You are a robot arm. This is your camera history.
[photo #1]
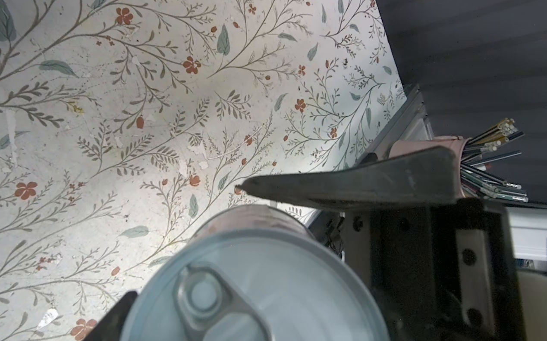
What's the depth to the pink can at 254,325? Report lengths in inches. ~3.2 inches
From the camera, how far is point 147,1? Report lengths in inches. ~10.4 inches
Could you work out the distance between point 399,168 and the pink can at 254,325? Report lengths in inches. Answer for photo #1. ~2.8 inches
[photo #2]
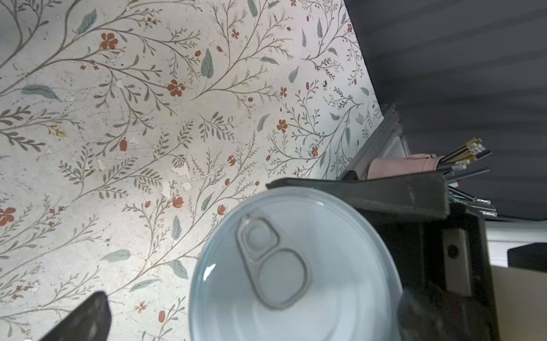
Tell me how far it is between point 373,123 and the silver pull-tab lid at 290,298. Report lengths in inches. ~20.5 inches
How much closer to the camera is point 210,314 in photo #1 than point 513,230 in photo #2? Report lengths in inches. 11.1 inches
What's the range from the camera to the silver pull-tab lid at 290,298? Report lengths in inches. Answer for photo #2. ~4.2 inches
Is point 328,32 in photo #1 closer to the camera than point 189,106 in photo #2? no
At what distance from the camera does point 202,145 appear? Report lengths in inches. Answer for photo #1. ~12.3 inches
